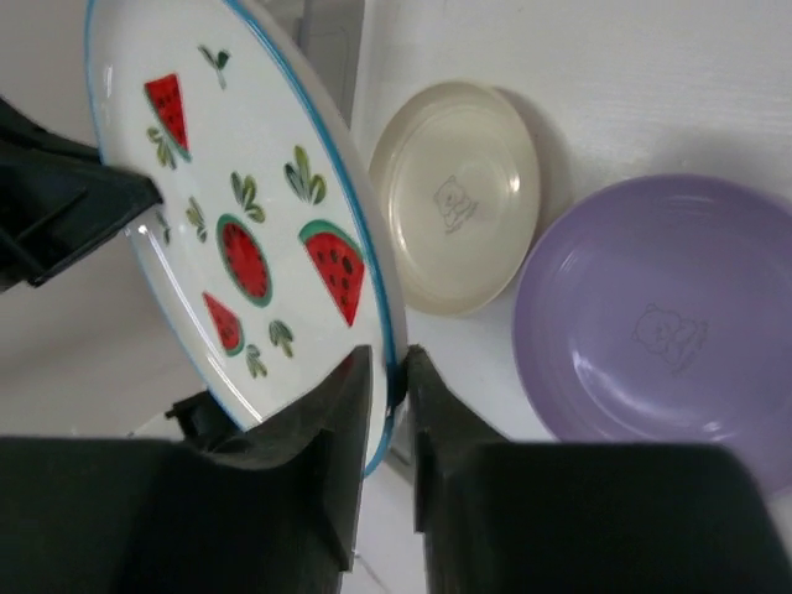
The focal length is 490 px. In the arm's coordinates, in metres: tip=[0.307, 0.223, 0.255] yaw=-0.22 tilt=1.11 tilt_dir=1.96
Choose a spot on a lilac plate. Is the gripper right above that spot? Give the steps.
Lilac plate: at (652, 309)
Where the gripper would land: (678, 314)
Offset right in the image: about -0.015 m
Offset up in the image: about 0.003 m
Image right, in the arm's axes = (cos(yaw), sin(yaw)) = (cos(-0.22), sin(-0.22)) = (0.976, -0.218)
Image up, in the arm's axes = (-sin(yaw), cos(yaw)) = (0.218, 0.976)
Move = offset right * image right + offset up * image up = -0.015 * (0.976, -0.218) + 0.003 * (0.218, 0.976) = (-0.014, 0.006) m
New position = tip + move = (0.307, 0.223) + (-0.014, 0.006) = (0.293, 0.229) m
Length of the move = sqrt((-0.014)^2 + 0.006^2) = 0.015 m
Lined up (within 0.02 m)? 0.015 < 0.02, so yes
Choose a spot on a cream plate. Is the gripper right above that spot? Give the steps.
Cream plate: at (454, 166)
Where the gripper would land: (678, 314)
Offset right in the image: about -0.182 m
Offset up in the image: about 0.118 m
Image right, in the arm's axes = (cos(yaw), sin(yaw)) = (cos(-0.22), sin(-0.22)) = (0.976, -0.218)
Image up, in the arm's axes = (-sin(yaw), cos(yaw)) = (0.218, 0.976)
Move = offset right * image right + offset up * image up = -0.182 * (0.976, -0.218) + 0.118 * (0.218, 0.976) = (-0.152, 0.155) m
New position = tip + move = (0.307, 0.223) + (-0.152, 0.155) = (0.155, 0.378) m
Length of the move = sqrt((-0.152)^2 + 0.155^2) = 0.217 m
Lined up (within 0.02 m)? 0.217 >= 0.02, so no
